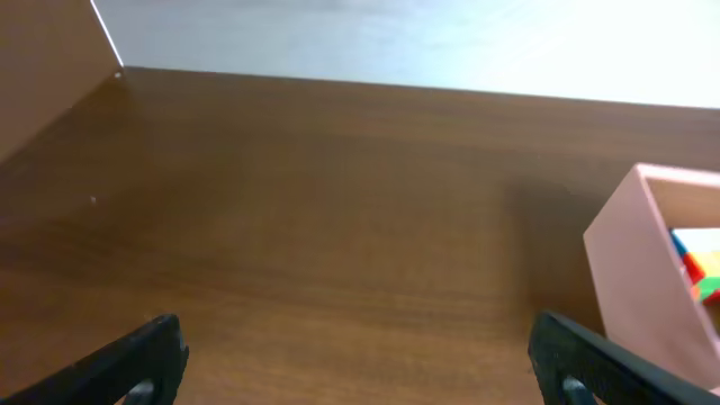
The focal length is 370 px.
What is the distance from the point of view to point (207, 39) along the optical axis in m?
0.607

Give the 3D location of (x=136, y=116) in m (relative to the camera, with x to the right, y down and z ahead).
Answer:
(-0.344, -0.133, 0.555)

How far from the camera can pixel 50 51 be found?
1.753ft

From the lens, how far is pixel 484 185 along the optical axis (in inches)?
17.73

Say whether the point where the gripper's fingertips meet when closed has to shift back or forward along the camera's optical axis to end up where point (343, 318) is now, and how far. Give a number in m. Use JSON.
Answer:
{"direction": "forward", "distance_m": 0.238}

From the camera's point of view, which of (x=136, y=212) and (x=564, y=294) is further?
(x=136, y=212)

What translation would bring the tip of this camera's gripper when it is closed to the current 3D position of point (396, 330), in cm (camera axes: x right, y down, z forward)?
(3.2, 8.0, 23.0)

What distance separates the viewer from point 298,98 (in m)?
0.587

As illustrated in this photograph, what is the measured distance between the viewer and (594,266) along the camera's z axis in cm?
36.3

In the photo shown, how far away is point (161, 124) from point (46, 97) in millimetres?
174

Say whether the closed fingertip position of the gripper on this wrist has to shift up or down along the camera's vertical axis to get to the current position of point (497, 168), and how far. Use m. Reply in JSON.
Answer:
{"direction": "up", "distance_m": 0.079}

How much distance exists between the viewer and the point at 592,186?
0.450 m

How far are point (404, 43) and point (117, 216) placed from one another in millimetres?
460

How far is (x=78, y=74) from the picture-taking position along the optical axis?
1.907ft

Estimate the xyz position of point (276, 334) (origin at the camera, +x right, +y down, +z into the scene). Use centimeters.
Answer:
(-7.6, 11.6, 32.2)

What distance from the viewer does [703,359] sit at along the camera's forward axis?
22.0 cm

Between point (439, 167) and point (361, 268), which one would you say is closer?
point (361, 268)

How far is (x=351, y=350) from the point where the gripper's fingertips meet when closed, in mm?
237

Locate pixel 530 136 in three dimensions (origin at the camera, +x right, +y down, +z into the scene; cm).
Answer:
(24.1, -9.5, 51.8)

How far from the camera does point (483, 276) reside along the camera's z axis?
0.363 meters

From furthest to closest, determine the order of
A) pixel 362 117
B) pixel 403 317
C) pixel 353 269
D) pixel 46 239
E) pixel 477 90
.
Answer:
pixel 477 90 → pixel 362 117 → pixel 46 239 → pixel 353 269 → pixel 403 317

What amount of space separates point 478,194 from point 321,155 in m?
0.208

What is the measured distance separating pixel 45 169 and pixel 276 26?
1.242 feet

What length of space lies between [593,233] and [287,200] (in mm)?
335

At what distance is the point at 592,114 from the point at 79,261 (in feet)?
2.295

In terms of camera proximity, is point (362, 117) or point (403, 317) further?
point (362, 117)

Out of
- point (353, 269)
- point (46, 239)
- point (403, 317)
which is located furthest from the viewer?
point (46, 239)
